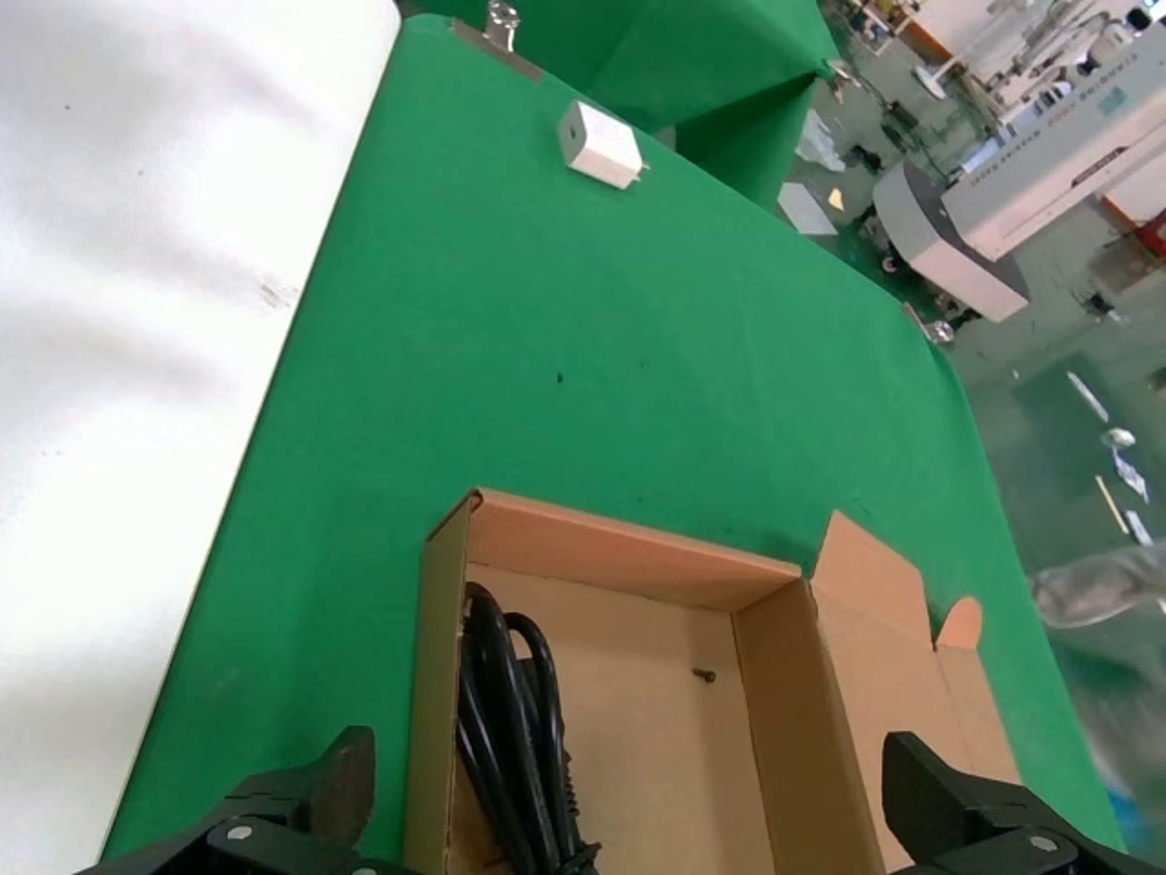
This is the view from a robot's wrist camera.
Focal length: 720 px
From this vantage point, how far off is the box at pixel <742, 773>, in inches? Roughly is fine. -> Somewhere near 13in.
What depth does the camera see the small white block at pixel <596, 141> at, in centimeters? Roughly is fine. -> It's about 51cm away.
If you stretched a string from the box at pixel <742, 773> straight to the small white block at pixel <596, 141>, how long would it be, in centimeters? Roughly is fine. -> roughly 41cm
